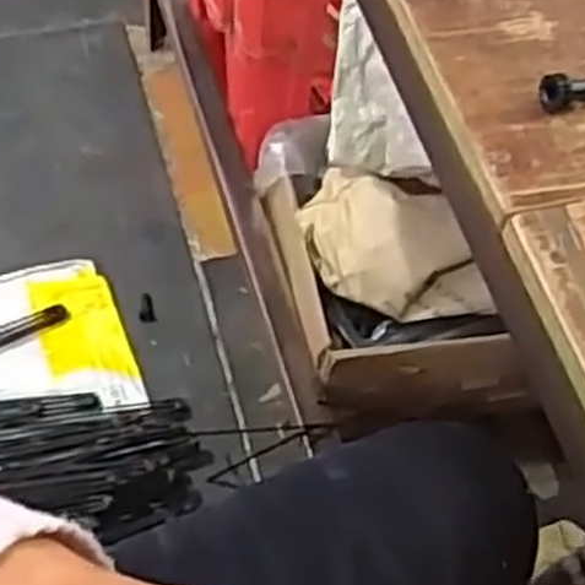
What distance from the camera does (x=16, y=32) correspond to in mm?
1408

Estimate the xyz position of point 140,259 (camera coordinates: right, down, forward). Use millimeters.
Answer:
(-192, -44, 1289)

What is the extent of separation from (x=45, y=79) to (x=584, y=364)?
1.12m

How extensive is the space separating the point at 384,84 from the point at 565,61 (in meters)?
0.34

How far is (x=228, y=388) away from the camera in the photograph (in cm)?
121.0

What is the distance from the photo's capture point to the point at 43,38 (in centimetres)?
140.5

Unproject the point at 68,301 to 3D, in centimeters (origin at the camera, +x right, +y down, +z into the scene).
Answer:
(-26.6, 0.9, 122.0)

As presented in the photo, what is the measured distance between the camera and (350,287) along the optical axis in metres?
1.01

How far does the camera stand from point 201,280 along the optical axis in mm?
1264

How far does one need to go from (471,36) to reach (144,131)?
36.29 inches

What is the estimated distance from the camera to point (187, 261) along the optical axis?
1.27m

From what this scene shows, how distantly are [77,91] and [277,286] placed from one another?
0.50 meters

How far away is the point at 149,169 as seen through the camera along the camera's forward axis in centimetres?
136.2

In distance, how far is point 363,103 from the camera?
0.84 meters

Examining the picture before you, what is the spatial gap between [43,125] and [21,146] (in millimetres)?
42

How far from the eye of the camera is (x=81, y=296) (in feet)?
4.01

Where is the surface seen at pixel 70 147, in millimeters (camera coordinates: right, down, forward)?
(-296, -197, 1359)

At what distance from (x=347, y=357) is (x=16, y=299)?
1.497ft
